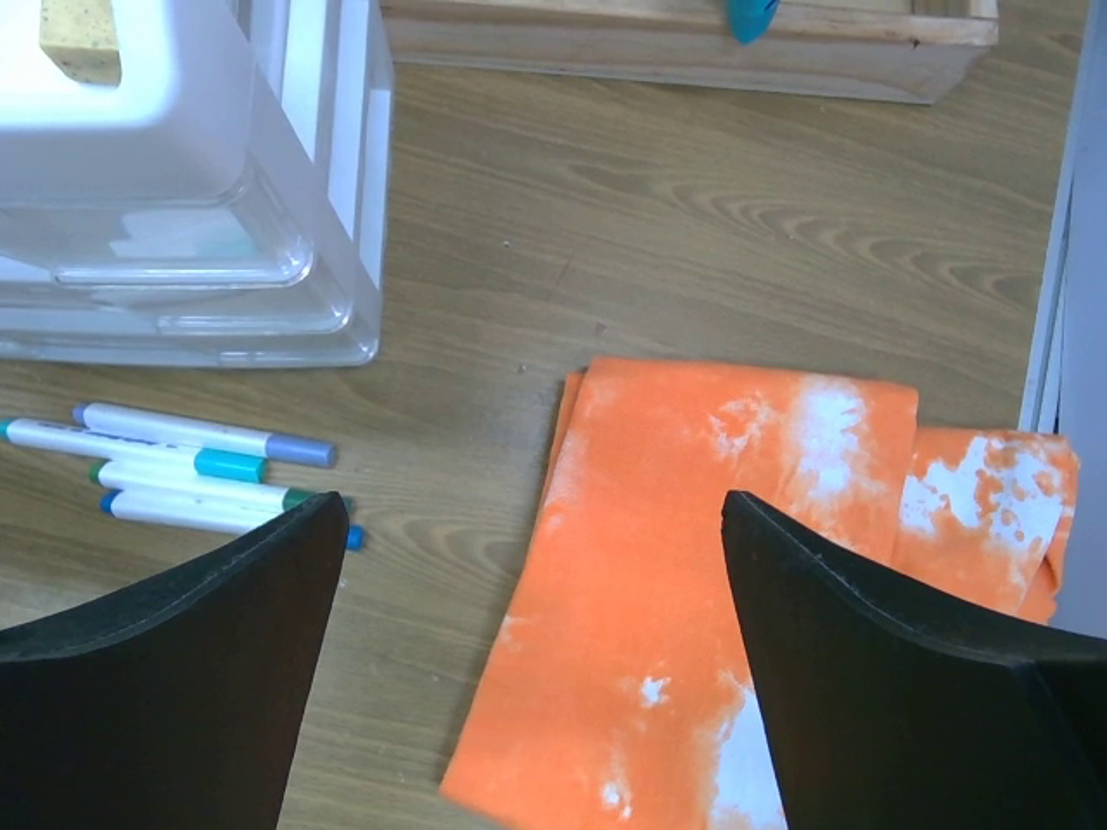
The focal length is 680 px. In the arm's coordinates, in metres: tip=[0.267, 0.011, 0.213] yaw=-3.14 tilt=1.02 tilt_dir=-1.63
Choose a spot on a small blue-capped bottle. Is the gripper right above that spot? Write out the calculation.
Small blue-capped bottle: pixel (751, 30)
Spot straight below the gripper: (508, 516)
Error right in the image ≈ 0.114 m
Error up in the image ≈ 0.232 m
Image right, in the arm's axes = (cos(yaw), sin(yaw)) = (cos(-3.14), sin(-3.14)) = (-1.000, -0.002)
Image up, in the arm's axes = (-sin(yaw), cos(yaw)) = (0.002, -1.000)
Move = error right · image right + error up · image up = 0.114 · (-1.000, -0.002) + 0.232 · (0.002, -1.000) = (-0.114, -0.232) m
Goal = tip + move = (0.267, 0.011) + (-0.114, -0.232) = (0.153, -0.221) m
Distance to move = √((-0.114)² + (-0.232)²) = 0.258 m
Lined up (within 0.02 m)? 0.258 ≥ 0.02, so no
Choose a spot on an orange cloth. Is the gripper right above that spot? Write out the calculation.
Orange cloth: pixel (616, 716)
Spot straight below the gripper: (508, 516)
Error right in the image ≈ 0.051 m
Error up in the image ≈ -0.094 m
Image right, in the arm's axes = (cos(yaw), sin(yaw)) = (cos(-3.14), sin(-3.14)) = (-1.000, -0.002)
Image up, in the arm's axes = (-sin(yaw), cos(yaw)) = (0.002, -1.000)
Move = error right · image right + error up · image up = 0.051 · (-1.000, -0.002) + (-0.094) · (0.002, -1.000) = (-0.051, 0.094) m
Goal = tip + move = (0.267, 0.011) + (-0.051, 0.094) = (0.216, 0.105) m
Distance to move = √((-0.051)² + 0.094²) = 0.107 m
Lined up (within 0.02 m)? 0.107 ≥ 0.02, so no
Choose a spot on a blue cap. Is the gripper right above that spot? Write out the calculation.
Blue cap: pixel (213, 462)
Spot straight below the gripper: (508, 516)
Error right in the image ≈ -0.142 m
Error up in the image ≈ 0.026 m
Image right, in the arm's axes = (cos(yaw), sin(yaw)) = (cos(-3.14), sin(-3.14)) = (-1.000, -0.002)
Image up, in the arm's axes = (-sin(yaw), cos(yaw)) = (0.002, -1.000)
Move = error right · image right + error up · image up = -0.142 · (-1.000, -0.002) + 0.026 · (0.002, -1.000) = (0.142, -0.026) m
Goal = tip + move = (0.267, 0.011) + (0.142, -0.026) = (0.409, -0.015) m
Distance to move = √(0.142² + (-0.026)²) = 0.144 m
Lined up (within 0.02 m)? 0.144 ≥ 0.02, so no
